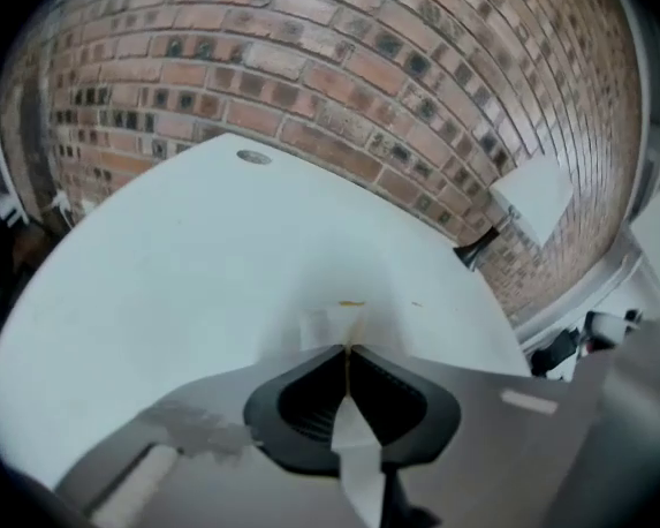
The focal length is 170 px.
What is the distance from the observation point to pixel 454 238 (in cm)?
52.1

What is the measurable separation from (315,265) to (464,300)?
300mm

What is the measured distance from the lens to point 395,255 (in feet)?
0.834

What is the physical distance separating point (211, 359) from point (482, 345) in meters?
0.344

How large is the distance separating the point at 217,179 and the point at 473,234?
73.3 cm

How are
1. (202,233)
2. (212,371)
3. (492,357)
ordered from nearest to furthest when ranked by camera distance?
(212,371) → (202,233) → (492,357)

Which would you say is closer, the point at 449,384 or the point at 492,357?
the point at 449,384

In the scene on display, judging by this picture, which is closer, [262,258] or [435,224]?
[262,258]

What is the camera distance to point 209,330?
94 millimetres

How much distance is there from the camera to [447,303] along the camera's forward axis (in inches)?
9.32

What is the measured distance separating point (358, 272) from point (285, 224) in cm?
9.6

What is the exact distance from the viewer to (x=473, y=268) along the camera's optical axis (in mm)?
422

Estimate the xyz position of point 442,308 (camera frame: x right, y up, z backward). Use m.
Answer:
(0.163, -0.066, -0.222)

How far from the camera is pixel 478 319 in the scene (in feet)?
0.843

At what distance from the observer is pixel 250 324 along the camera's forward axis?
0.109 metres

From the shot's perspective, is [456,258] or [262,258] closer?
[262,258]

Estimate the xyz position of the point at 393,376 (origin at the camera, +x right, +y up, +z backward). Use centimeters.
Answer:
(2.7, -5.0, -6.7)

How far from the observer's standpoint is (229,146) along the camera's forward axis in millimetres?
247

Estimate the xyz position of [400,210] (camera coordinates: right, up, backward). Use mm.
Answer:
(185, 142, -428)

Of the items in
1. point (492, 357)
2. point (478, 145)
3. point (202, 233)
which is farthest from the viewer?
point (478, 145)

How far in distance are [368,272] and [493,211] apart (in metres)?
0.589

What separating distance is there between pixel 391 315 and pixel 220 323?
150 mm

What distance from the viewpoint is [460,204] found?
42.7 centimetres
